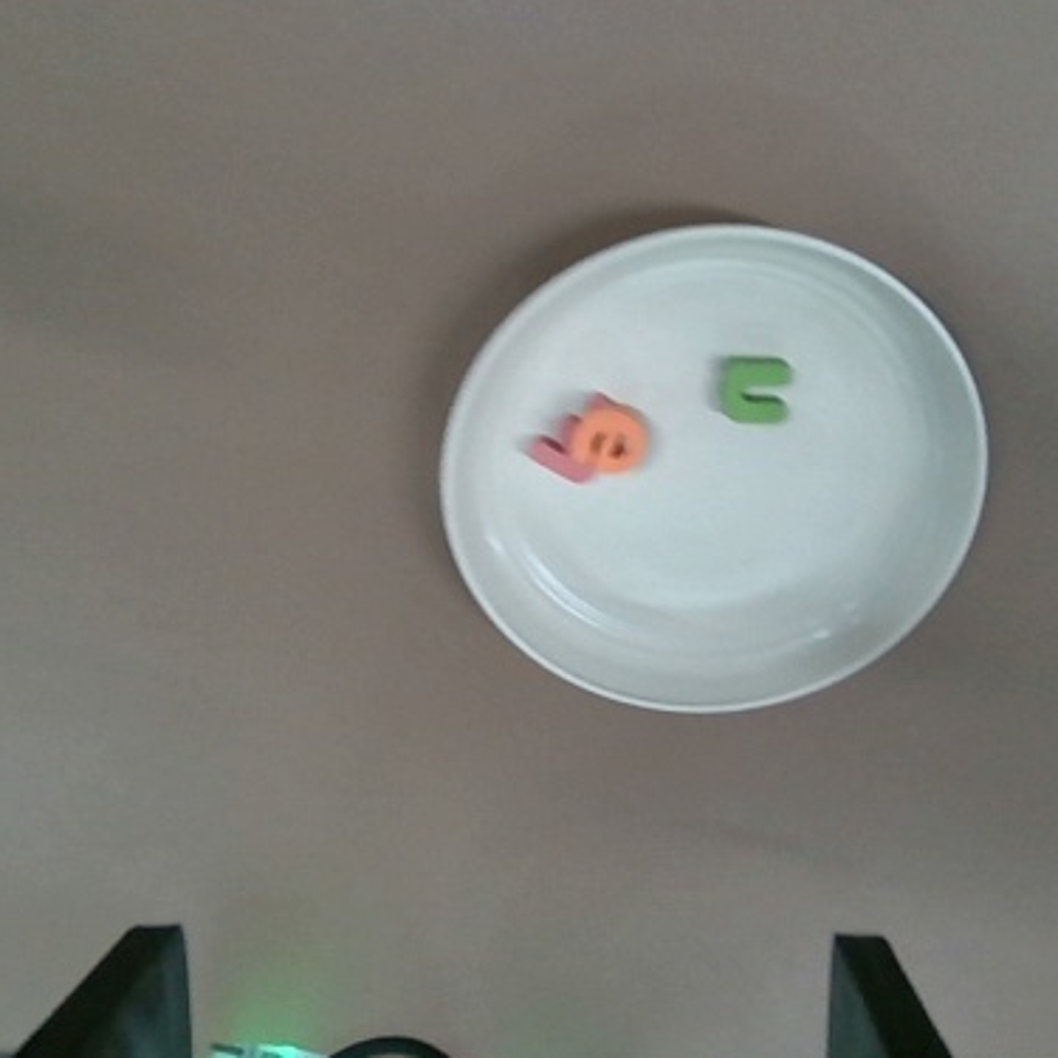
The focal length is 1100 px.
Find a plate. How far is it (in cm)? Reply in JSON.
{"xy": [686, 548], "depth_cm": 43.8}
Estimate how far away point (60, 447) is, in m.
0.421
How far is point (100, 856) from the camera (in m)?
0.535
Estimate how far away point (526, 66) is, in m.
0.349
